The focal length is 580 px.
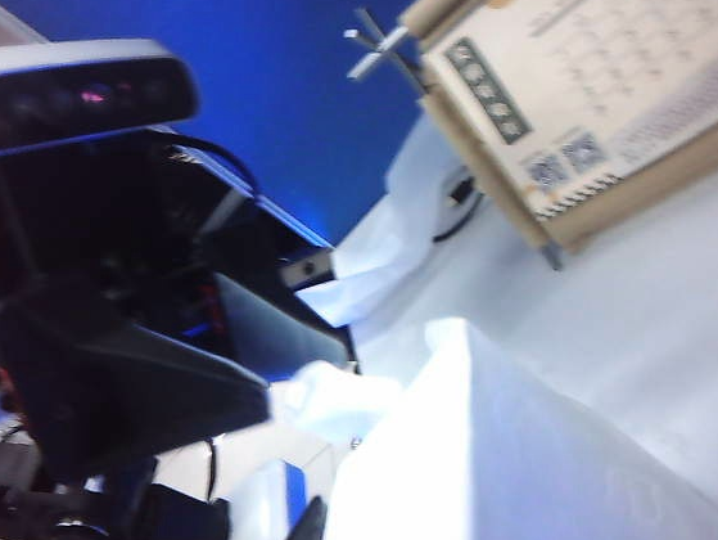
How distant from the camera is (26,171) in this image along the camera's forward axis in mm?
182

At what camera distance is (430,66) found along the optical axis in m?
0.317

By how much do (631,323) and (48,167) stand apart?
0.259m

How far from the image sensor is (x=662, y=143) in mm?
284

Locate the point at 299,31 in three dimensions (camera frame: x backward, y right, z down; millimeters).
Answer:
(-484, -48, -194)

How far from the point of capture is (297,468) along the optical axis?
47.1 cm

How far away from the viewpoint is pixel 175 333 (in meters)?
0.217

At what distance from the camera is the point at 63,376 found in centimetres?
17.4

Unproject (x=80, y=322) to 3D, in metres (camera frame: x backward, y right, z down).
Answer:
(-0.176, -0.082, 0.015)

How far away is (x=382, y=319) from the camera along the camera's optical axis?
1.504ft

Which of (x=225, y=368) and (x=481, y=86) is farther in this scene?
(x=481, y=86)

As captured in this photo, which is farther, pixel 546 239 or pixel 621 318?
pixel 546 239

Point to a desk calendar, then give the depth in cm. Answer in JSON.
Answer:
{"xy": [595, 99], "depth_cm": 28.7}

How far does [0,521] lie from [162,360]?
303 millimetres

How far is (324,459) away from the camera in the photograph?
1.503 feet

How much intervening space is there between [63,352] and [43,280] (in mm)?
29

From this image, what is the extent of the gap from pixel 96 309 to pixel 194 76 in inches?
14.07
